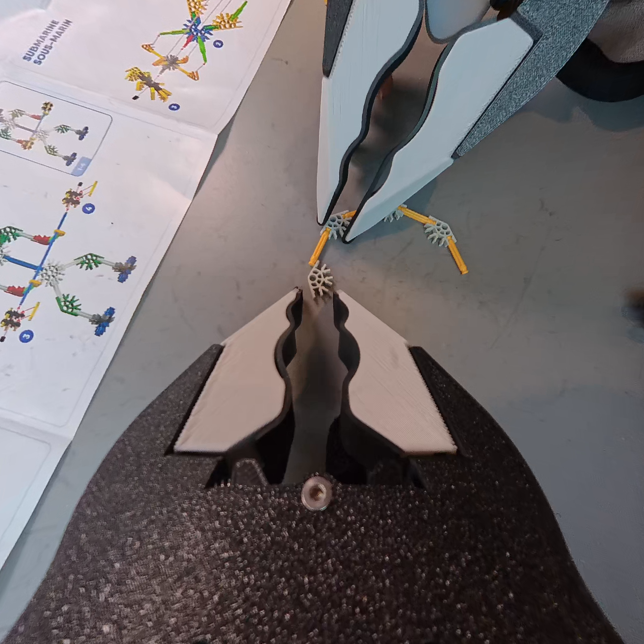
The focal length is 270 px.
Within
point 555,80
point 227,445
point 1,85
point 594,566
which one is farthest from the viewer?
point 555,80

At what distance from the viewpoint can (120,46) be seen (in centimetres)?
18.2

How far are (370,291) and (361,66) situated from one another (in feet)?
0.333

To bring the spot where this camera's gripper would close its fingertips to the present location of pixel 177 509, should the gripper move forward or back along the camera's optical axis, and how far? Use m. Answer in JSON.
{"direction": "back", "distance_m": 0.103}

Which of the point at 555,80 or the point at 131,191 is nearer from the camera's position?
the point at 131,191

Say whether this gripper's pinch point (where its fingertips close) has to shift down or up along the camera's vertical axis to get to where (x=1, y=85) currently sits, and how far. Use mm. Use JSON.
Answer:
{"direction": "up", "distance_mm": 134}

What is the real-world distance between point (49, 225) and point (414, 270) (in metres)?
0.214

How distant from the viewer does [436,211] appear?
17.5 centimetres

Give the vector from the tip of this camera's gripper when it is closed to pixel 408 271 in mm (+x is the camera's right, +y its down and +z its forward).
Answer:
(53, -16, 12)

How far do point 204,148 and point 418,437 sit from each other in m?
0.199

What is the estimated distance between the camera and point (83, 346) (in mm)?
143

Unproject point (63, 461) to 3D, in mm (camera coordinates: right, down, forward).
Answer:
(-125, 68, 131)

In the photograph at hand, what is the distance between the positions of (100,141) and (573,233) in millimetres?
307

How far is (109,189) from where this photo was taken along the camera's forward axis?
162 mm

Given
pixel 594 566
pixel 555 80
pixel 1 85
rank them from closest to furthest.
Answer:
1. pixel 594 566
2. pixel 1 85
3. pixel 555 80

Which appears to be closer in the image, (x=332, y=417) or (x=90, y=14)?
(x=332, y=417)

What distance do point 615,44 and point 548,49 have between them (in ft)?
0.573

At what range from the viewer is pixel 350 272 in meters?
0.162

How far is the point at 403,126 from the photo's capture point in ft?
0.610

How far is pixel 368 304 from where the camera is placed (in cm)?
15.9

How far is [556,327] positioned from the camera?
164 mm

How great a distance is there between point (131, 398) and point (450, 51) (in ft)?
0.684

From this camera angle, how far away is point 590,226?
7.09 inches

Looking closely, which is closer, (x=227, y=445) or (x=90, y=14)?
(x=227, y=445)

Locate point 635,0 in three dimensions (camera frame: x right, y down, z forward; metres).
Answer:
(0.195, -0.200, 0.168)

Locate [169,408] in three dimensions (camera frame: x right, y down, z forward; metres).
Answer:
(-0.041, 0.023, 0.073)

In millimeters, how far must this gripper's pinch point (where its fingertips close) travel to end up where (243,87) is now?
157
